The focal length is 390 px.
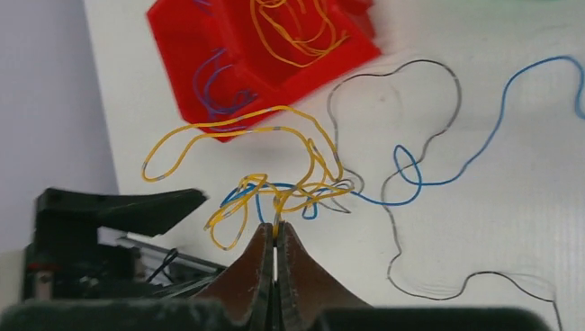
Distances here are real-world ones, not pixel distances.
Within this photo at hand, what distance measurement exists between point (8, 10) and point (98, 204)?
60.9 centimetres

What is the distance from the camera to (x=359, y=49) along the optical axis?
351 millimetres

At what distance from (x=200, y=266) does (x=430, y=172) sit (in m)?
0.434

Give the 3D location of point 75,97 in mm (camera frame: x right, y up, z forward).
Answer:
(-443, 138, 779)

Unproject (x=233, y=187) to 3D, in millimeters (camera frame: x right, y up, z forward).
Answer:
(-85, -32, 556)

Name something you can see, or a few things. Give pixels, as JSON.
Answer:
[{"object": "orange-yellow cable", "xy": [257, 127]}, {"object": "blue cable", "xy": [504, 98]}]

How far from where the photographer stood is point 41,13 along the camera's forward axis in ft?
2.400

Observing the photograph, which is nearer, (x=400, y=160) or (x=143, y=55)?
(x=400, y=160)

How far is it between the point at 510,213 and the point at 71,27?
32.79 inches

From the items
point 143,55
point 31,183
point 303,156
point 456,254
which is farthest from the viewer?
point 31,183

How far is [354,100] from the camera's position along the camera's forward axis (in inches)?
16.08

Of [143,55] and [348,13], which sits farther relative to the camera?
[143,55]

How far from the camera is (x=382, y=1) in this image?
0.372 m

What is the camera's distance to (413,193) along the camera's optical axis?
38.6cm

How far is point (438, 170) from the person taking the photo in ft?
1.204

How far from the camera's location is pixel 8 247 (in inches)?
27.07

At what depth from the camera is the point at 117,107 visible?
72.8 cm

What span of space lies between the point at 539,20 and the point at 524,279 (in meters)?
0.211
